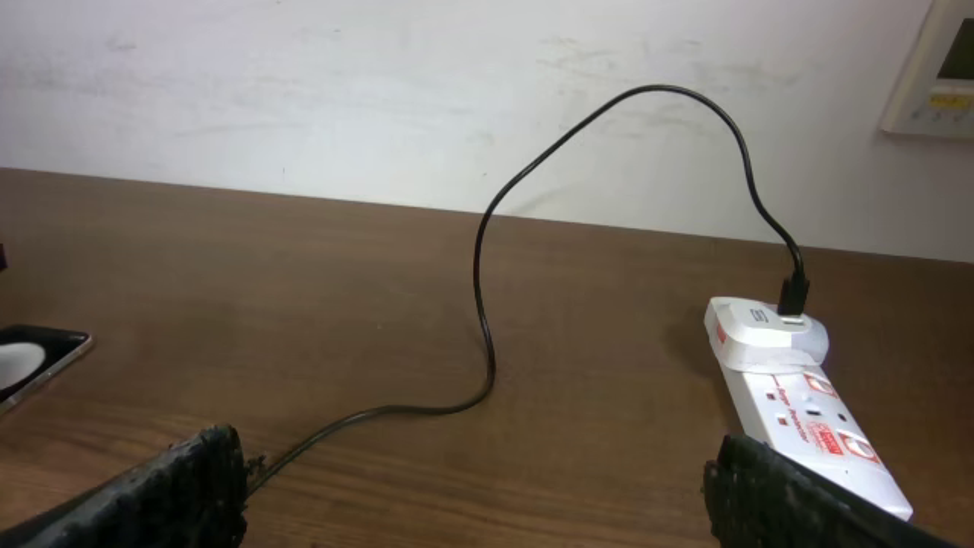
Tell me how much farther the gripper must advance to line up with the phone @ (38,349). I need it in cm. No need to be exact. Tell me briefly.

The approach depth from the fingertips to the phone @ (38,349) is about 23 centimeters.

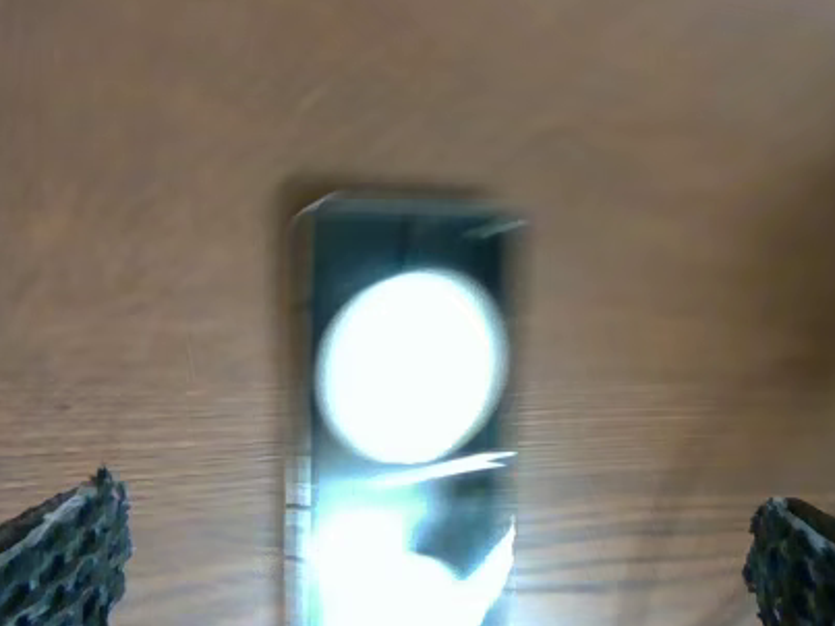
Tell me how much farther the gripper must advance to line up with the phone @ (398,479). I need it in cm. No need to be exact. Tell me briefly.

The approach depth from the fingertips to the phone @ (398,479) is about 8 centimeters.

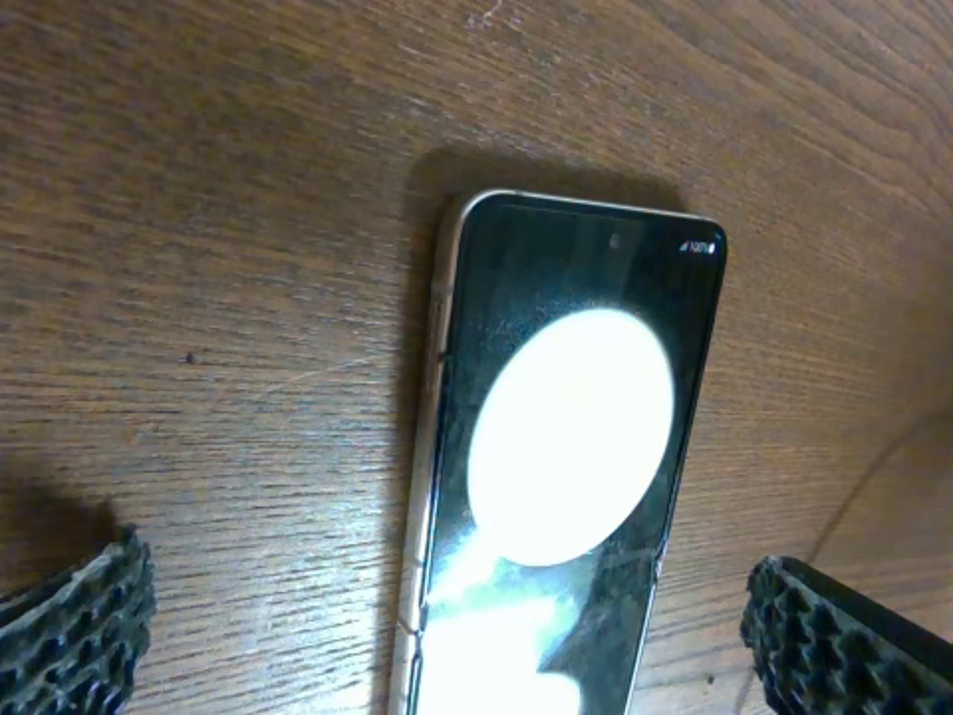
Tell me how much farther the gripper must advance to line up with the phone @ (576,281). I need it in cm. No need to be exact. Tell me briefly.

The approach depth from the fingertips to the phone @ (576,281) is about 5 centimeters.

